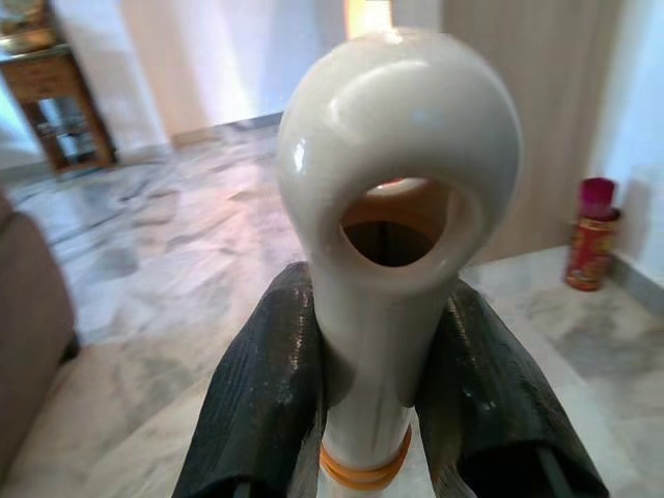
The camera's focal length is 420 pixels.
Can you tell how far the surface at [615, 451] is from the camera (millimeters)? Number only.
830
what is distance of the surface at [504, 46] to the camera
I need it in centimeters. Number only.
93.2
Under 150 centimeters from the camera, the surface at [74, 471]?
yes
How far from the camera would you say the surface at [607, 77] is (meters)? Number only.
1.016
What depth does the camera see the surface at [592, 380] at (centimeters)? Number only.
91.9
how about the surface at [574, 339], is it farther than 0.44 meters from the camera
yes
